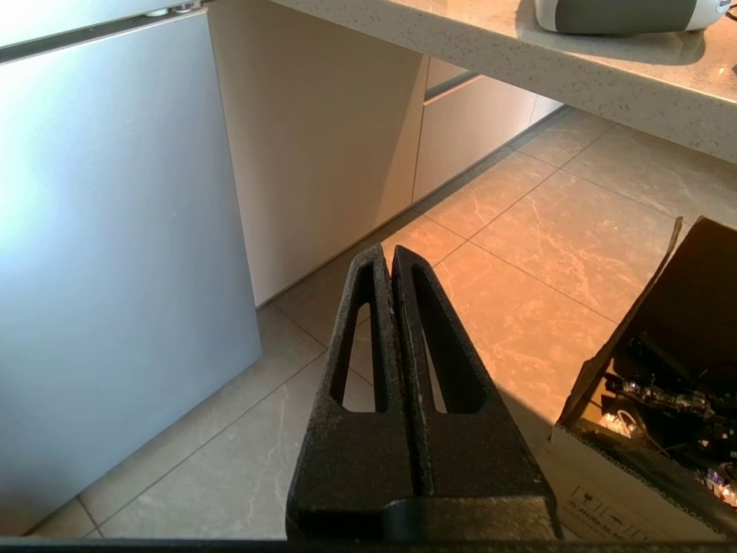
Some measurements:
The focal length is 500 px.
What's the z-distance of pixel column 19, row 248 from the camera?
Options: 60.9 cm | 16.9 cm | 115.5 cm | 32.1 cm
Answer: 60.9 cm
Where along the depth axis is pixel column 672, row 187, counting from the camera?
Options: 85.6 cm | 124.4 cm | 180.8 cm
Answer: 180.8 cm
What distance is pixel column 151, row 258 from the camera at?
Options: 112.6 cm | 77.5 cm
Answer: 77.5 cm
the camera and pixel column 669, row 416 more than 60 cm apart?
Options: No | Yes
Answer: Yes
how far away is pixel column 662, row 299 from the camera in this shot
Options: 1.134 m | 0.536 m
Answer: 1.134 m
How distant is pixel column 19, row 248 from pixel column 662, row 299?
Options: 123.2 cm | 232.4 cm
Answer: 123.2 cm
